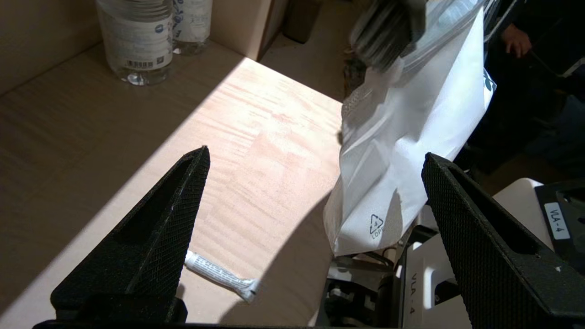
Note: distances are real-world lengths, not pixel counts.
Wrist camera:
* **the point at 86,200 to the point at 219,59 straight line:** 10.0 in
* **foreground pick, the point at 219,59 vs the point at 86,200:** the point at 86,200
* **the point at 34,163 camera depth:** 9.8 in
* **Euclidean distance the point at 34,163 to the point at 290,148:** 9.5 in
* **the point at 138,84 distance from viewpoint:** 13.2 in
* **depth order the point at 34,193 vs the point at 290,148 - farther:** the point at 290,148
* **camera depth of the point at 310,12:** 72.9 in
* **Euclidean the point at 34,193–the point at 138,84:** 6.2 in
